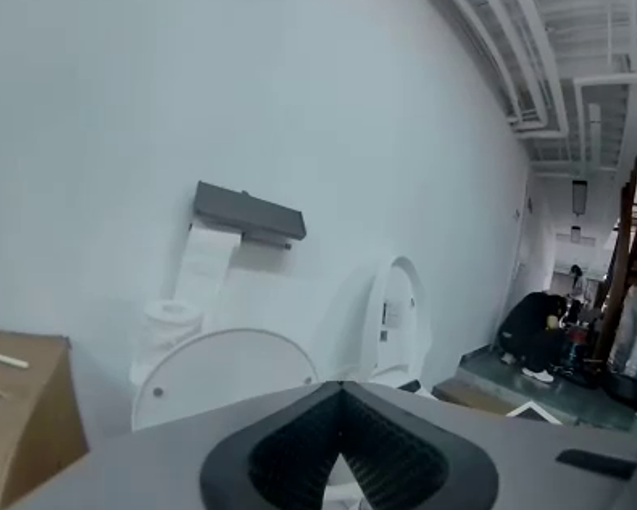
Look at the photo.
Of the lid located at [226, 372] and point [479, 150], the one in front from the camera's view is the lid located at [226, 372].
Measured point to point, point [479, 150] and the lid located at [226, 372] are 186 centimetres apart.
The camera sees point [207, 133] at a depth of 55 centimetres.
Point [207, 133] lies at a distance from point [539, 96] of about 243 centimetres.
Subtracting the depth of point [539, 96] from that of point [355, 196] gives -50 centimetres.
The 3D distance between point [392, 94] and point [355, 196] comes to 49 centimetres.
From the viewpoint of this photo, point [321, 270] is 80 centimetres away.
